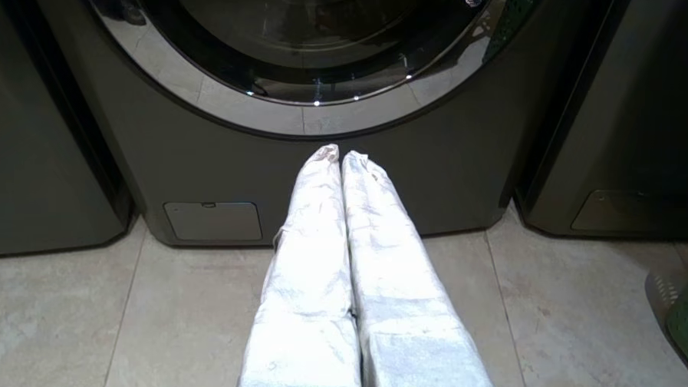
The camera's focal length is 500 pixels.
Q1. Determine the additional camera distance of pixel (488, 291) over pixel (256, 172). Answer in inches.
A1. 5

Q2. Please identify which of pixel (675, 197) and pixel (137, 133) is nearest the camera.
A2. pixel (137, 133)

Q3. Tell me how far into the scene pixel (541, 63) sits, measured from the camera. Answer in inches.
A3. 27

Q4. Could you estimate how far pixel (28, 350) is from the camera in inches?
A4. 31

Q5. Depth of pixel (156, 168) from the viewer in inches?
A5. 30

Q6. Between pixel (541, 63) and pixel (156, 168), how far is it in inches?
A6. 22

